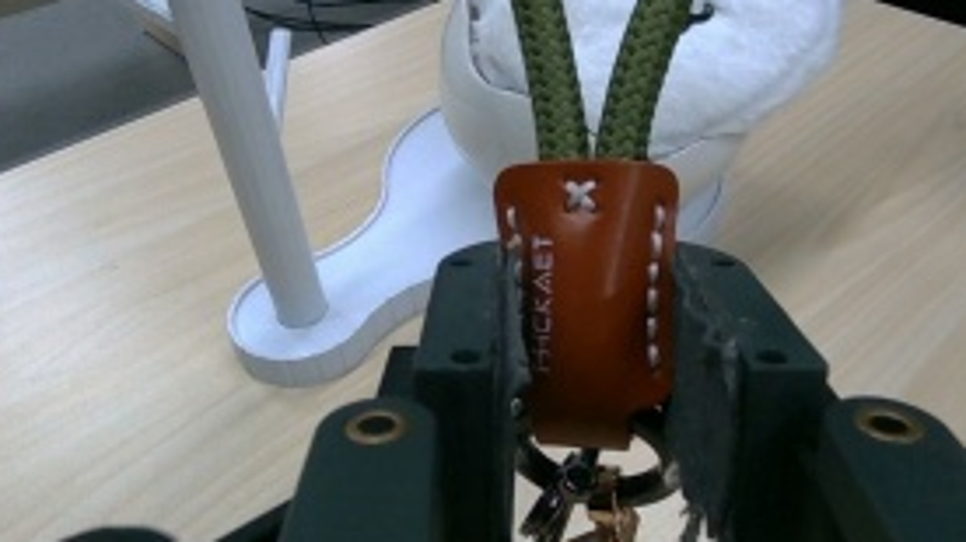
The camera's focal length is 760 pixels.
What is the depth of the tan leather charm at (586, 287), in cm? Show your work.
True span ≈ 3.6 cm
Endpoints: (586, 162), (586, 445)
Span in pixels = 445 - 162 = 283 px
Depth = focal length * true span / span in pixels = 760 * 3.6 / 283 = 9.7 cm
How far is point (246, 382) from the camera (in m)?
0.295
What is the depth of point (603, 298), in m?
0.095
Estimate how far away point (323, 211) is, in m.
0.375
